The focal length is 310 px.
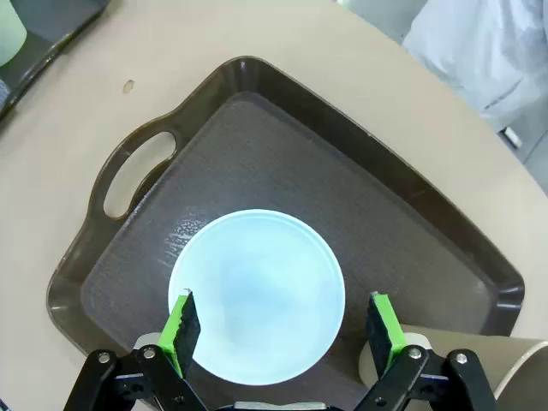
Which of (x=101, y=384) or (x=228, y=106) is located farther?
(x=228, y=106)

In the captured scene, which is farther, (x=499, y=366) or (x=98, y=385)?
(x=499, y=366)

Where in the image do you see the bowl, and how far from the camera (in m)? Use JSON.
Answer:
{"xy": [257, 296], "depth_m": 0.190}

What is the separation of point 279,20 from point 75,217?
11.35 inches

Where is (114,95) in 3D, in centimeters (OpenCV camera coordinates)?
(-15.6, -11.6, 25.9)

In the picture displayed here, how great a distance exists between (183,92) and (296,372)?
0.830 feet

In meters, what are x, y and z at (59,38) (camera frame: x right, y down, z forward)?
(-0.250, -0.205, 0.255)

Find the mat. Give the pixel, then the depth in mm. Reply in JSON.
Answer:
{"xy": [257, 145], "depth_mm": 264}

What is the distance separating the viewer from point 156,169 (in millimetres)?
251

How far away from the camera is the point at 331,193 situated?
0.27m

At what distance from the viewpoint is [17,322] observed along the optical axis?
0.21 metres

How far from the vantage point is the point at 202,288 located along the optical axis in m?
0.19

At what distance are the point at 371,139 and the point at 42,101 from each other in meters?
0.33

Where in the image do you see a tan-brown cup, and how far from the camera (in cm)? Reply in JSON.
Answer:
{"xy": [493, 349], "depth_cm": 11.5}

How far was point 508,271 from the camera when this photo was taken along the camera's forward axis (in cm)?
25.7

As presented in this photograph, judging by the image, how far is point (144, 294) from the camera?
232 mm

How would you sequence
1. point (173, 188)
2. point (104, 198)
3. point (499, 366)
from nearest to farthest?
point (499, 366), point (104, 198), point (173, 188)

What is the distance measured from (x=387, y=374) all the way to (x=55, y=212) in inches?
11.22

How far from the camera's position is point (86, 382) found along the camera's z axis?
73 mm

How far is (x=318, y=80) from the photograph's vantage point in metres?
0.29
